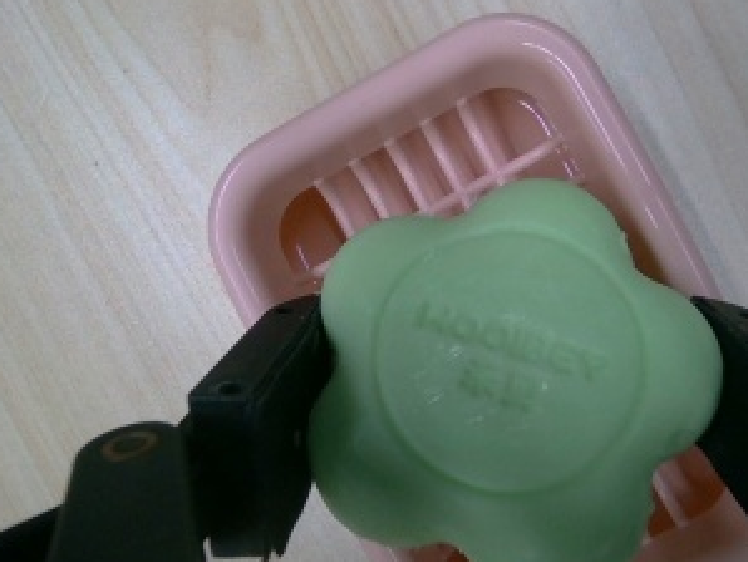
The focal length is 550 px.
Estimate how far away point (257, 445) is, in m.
0.065
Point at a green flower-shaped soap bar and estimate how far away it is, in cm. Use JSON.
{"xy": [523, 387], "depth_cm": 7.1}
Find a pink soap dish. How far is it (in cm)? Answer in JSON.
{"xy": [488, 111], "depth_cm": 11.7}
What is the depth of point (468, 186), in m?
0.120
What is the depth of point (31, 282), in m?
0.147
